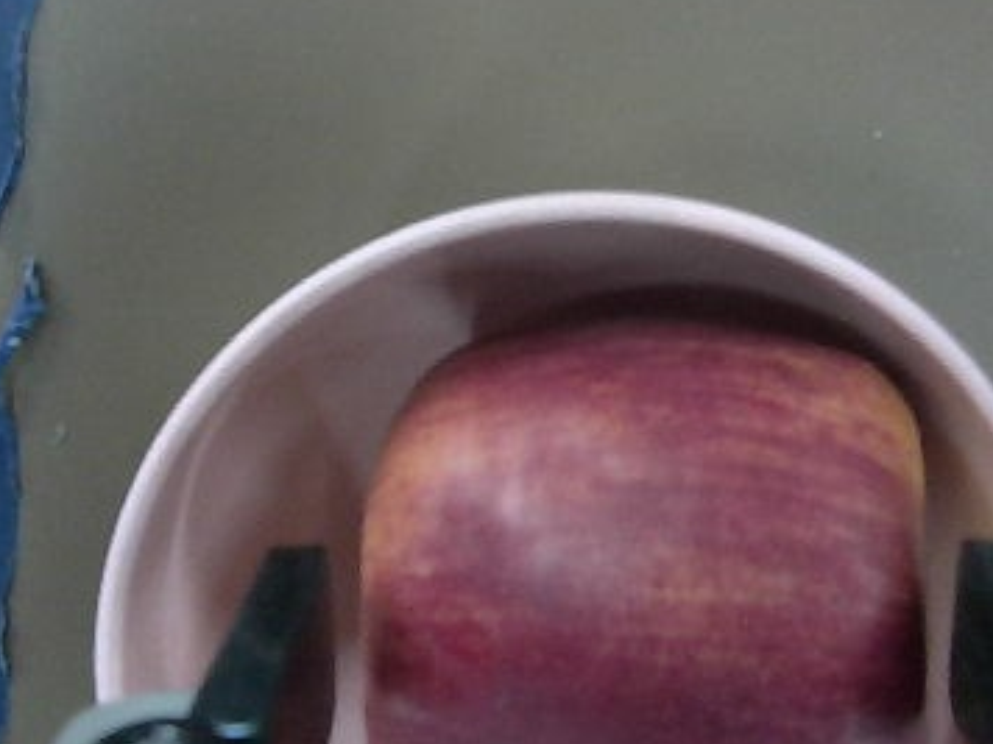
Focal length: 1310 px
Would you say the apple at (645,659) is less than 0.0089 m from the gripper's fingertips?
nope
